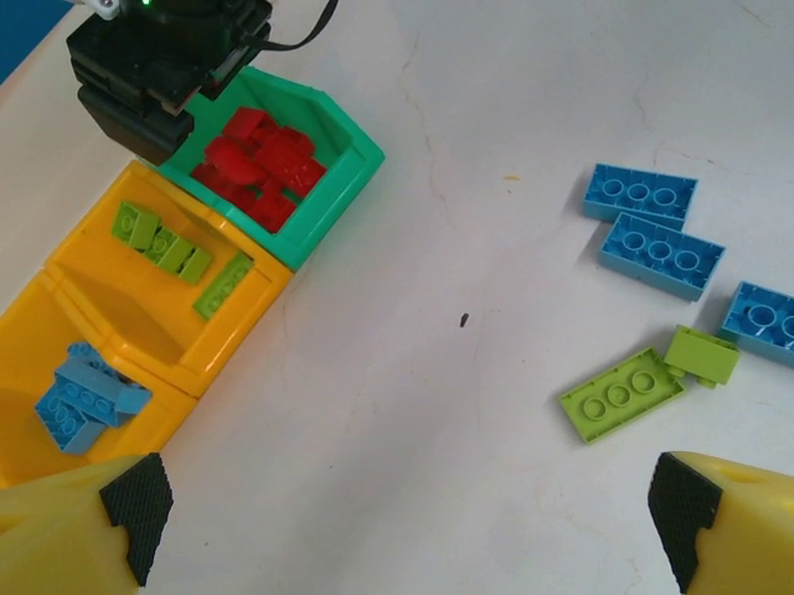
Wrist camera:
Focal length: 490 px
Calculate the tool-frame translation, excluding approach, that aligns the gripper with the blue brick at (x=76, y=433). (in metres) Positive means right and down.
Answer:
-0.269, 0.203
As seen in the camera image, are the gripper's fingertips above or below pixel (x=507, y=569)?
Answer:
above
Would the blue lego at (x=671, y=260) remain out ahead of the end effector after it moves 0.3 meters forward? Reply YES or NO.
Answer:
NO
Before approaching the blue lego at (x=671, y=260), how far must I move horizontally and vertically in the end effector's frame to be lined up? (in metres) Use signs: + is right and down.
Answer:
0.168, 0.039
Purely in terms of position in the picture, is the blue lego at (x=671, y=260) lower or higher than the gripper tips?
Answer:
higher
